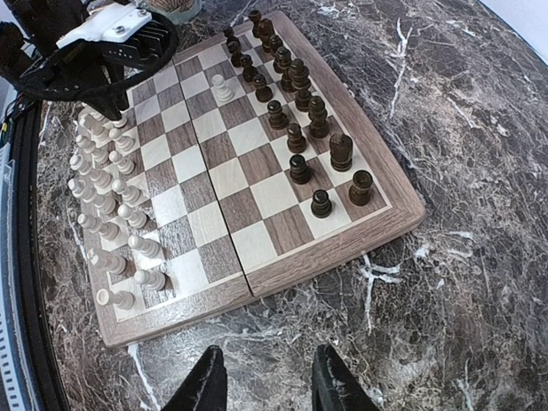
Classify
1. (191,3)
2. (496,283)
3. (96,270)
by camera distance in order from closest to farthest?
(496,283) → (96,270) → (191,3)

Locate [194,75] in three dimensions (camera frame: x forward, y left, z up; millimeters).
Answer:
(300, 86, 140)

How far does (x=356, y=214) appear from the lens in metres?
0.219

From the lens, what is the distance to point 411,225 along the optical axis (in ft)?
0.689

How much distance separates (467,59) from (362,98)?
15.6 cm

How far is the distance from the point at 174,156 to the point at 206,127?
4.0 centimetres

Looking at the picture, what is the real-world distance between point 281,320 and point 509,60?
1.322 feet

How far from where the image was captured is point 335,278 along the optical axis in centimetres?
23.3

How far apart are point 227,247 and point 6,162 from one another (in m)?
0.435

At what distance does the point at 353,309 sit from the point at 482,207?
0.148 meters

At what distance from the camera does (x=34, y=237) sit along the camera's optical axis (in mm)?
301

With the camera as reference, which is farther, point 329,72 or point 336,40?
point 336,40

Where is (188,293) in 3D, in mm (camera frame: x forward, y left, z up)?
(221, 65, -68)

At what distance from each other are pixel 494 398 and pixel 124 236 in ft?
1.155

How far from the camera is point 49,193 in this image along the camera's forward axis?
12.54 inches

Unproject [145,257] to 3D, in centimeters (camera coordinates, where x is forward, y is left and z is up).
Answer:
(23.8, 10.8, -4.4)

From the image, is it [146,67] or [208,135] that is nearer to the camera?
[146,67]

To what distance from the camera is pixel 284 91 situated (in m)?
0.270

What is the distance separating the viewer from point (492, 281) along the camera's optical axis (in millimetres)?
207

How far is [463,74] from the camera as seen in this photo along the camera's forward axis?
27.9 centimetres

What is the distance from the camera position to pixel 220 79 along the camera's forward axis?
0.850 ft

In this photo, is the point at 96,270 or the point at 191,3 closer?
the point at 96,270

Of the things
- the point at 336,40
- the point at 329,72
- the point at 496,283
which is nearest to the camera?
the point at 496,283
